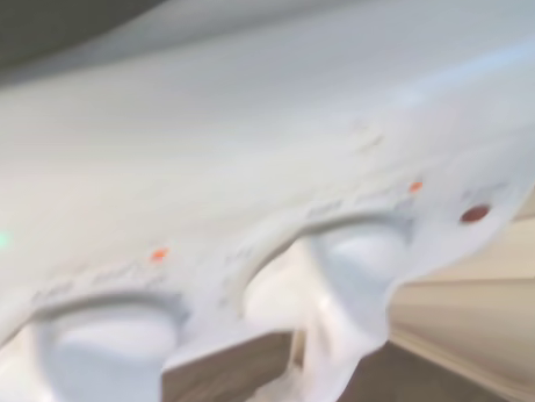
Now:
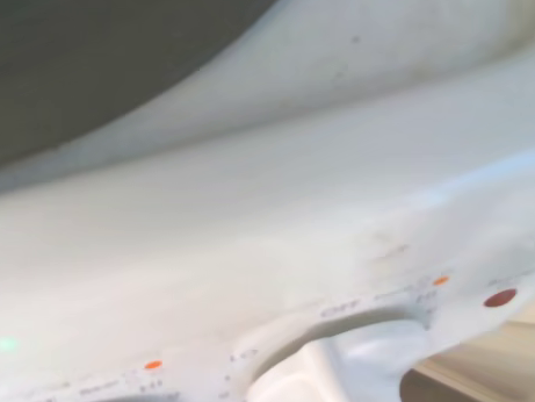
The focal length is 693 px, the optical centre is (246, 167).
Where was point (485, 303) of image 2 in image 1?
[461, 218]
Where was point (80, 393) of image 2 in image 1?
[95, 279]
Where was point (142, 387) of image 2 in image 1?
[147, 281]
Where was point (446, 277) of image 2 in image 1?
[420, 182]
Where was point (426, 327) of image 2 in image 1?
[407, 239]
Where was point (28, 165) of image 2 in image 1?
[44, 63]
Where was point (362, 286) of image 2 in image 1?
[344, 184]
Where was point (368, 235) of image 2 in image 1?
[345, 127]
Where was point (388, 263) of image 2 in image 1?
[365, 158]
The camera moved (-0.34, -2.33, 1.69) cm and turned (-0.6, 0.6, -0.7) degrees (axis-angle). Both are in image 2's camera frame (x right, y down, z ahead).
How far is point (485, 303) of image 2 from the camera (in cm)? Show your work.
Match in image 1: (461, 218)
Lens distortion: small
With the camera's turn undone = (461, 218) rotated by (0.6, -0.6, 0.7) degrees = (452, 213)
Parallax in y = 213 − 303 = -90 px
Pixels from centre = 213 − 167 = 46 px
Depth = (focal length × move down − pixels from centre × move ahead) ÷ parallax = (693 × (-2.33) − 46 × 1.69) ÷ (-90) = (-1614.69 − 77.74) ÷ (-90) = -1692.43 ÷ (-90) = 18.8 cm
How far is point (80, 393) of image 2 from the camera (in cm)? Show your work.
Match in image 1: (95, 279)
Lens distortion: small
With the camera's turn undone = (95, 279) rotated by (0.6, -0.6, 0.7) degrees = (86, 270)
Parallax in y = 270 − 393 = -123 px
Pixels from centre = 270 − 167 = 103 px
Depth = (focal length × move down − pixels from centre × move ahead) ÷ parallax = (693 × (-2.33) − 103 × 1.69) ÷ (-123) = (-1614.69 − 174.07) ÷ (-123) = -1788.76 ÷ (-123) = 14.5 cm
